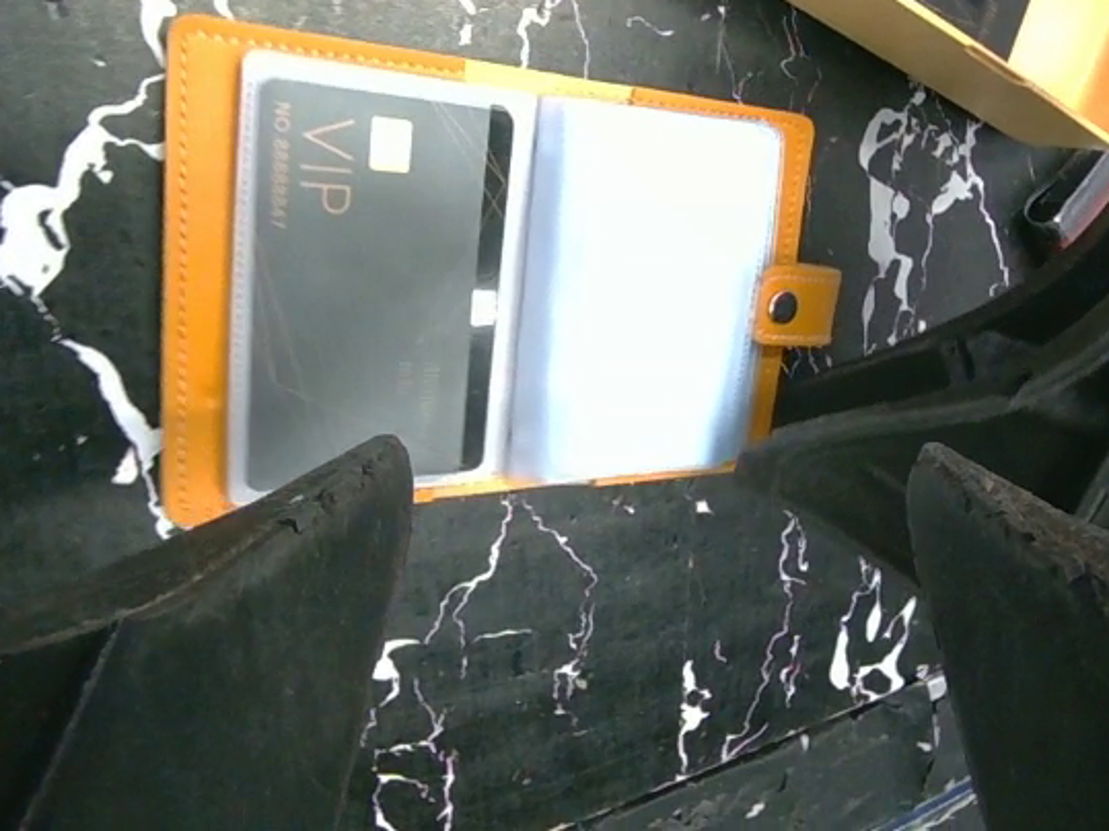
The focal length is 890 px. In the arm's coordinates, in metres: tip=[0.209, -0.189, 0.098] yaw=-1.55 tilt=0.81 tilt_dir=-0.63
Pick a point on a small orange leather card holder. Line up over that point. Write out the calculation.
Small orange leather card holder: pixel (634, 219)
Where the gripper would land: (487, 350)
Gap right in the image ≈ 0.037 m
Gap up in the image ≈ 0.030 m
Image right, in the arm's axes = (cos(yaw), sin(yaw)) = (cos(-1.55), sin(-1.55)) = (0.021, -1.000)
Image up, in the arm's axes = (-sin(yaw), cos(yaw)) = (1.000, 0.021)
Move = gap right * image right + gap up * image up = 0.037 * (0.021, -1.000) + 0.030 * (1.000, 0.021) = (0.031, -0.036) m
New position = tip + move = (0.209, -0.189) + (0.031, -0.036) = (0.240, -0.225) m
Length of the move = sqrt(0.031^2 + (-0.036)^2) = 0.048 m
Already lined up (within 0.02 m)? 0.048 >= 0.02, so no
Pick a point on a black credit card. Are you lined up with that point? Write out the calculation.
Black credit card: pixel (375, 171)
Where the gripper would land: (487, 350)
Gap right in the image ≈ -0.021 m
Gap up in the image ≈ 0.042 m
Image right, in the arm's axes = (cos(yaw), sin(yaw)) = (cos(-1.55), sin(-1.55)) = (0.021, -1.000)
Image up, in the arm's axes = (-sin(yaw), cos(yaw)) = (1.000, 0.021)
Move = gap right * image right + gap up * image up = -0.021 * (0.021, -1.000) + 0.042 * (1.000, 0.021) = (0.042, 0.022) m
New position = tip + move = (0.209, -0.189) + (0.042, 0.022) = (0.251, -0.167) m
Length of the move = sqrt(0.042^2 + 0.022^2) = 0.047 m
Lined up (within 0.02 m)? 0.047 >= 0.02, so no
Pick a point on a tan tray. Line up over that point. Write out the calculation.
Tan tray: pixel (1095, 81)
Where the gripper would land: (487, 350)
Gap right in the image ≈ 0.217 m
Gap up in the image ≈ 0.066 m
Image right, in the arm's axes = (cos(yaw), sin(yaw)) = (cos(-1.55), sin(-1.55)) = (0.021, -1.000)
Image up, in the arm's axes = (-sin(yaw), cos(yaw)) = (1.000, 0.021)
Move = gap right * image right + gap up * image up = 0.217 * (0.021, -1.000) + 0.066 * (1.000, 0.021) = (0.071, -0.216) m
New position = tip + move = (0.209, -0.189) + (0.071, -0.216) = (0.280, -0.405) m
Length of the move = sqrt(0.071^2 + (-0.216)^2) = 0.227 m
Already lined up (within 0.02 m)? 0.227 >= 0.02, so no
